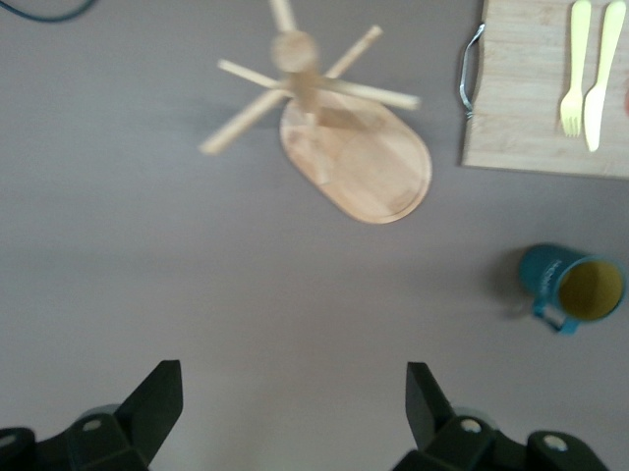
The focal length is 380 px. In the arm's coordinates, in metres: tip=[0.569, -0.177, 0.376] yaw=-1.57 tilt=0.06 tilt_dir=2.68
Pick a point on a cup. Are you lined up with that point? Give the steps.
Cup: pixel (544, 275)
Going straight down, the gripper lands at: (317, 245)
Gap right in the picture ≈ 0.285 m
Gap up in the picture ≈ -0.033 m
Picture right, in the arm's axes = (cos(yaw), sin(yaw)) = (cos(-1.57), sin(-1.57)) = (0.001, -1.000)
Picture up, in the arm's axes = (-sin(yaw), cos(yaw)) = (1.000, 0.001)
Move = gap right × picture right + gap up × picture up = 0.285 × (0.001, -1.000) + (-0.033) × (1.000, 0.001) = (-0.033, -0.285) m
New position = tip + move = (0.569, -0.177) + (-0.033, -0.285) = (0.536, -0.462) m
Distance to move = √((-0.033)² + (-0.285)²) = 0.287 m
Lined up (within 0.02 m)? 0.287 ≥ 0.02, so no
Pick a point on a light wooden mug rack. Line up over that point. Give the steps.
Light wooden mug rack: pixel (350, 146)
Going straight down, the gripper lands at: (317, 245)
Gap right in the picture ≈ 0.046 m
Gap up in the picture ≈ 0.134 m
Picture right, in the arm's axes = (cos(yaw), sin(yaw)) = (cos(-1.57), sin(-1.57)) = (0.001, -1.000)
Picture up, in the arm's axes = (-sin(yaw), cos(yaw)) = (1.000, 0.001)
Move = gap right × picture right + gap up × picture up = 0.046 × (0.001, -1.000) + 0.134 × (1.000, 0.001) = (0.134, -0.046) m
New position = tip + move = (0.569, -0.177) + (0.134, -0.046) = (0.703, -0.223) m
Distance to move = √(0.134² + (-0.046)²) = 0.142 m
Lined up already (within 0.02 m)? 0.142 ≥ 0.02, so no
